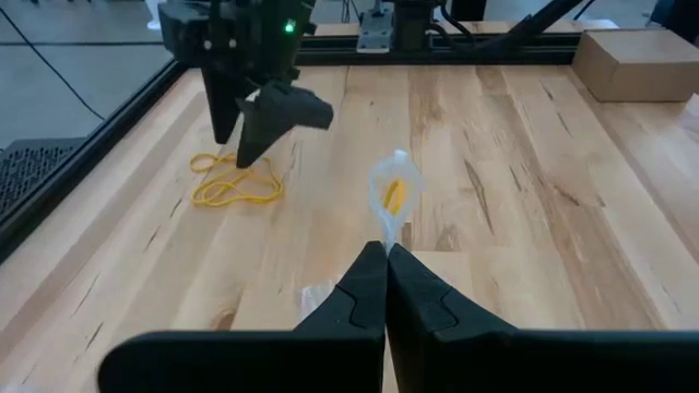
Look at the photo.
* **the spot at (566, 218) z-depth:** 31.2 cm
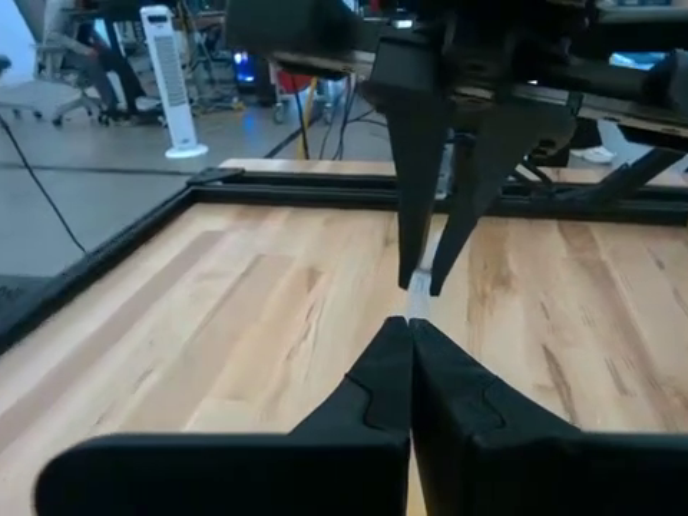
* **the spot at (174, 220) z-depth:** 58.8 cm
